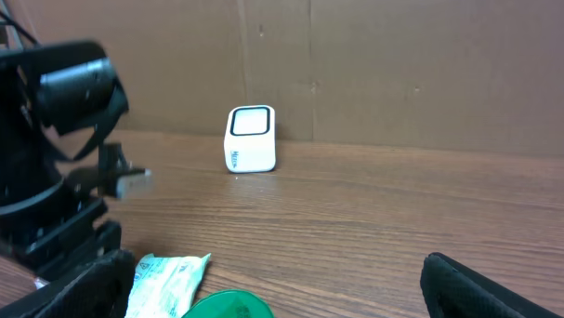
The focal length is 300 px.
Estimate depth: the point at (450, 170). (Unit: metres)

It's roughly 0.503 m from the lens.

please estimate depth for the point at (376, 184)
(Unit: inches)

It's about 18.8 in away.

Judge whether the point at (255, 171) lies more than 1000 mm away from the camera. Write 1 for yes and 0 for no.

0

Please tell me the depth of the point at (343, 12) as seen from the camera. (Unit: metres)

0.528 m or so.

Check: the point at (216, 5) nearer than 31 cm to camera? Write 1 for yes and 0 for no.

0

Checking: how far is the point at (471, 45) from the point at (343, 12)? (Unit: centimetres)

They're about 21.7 cm apart.

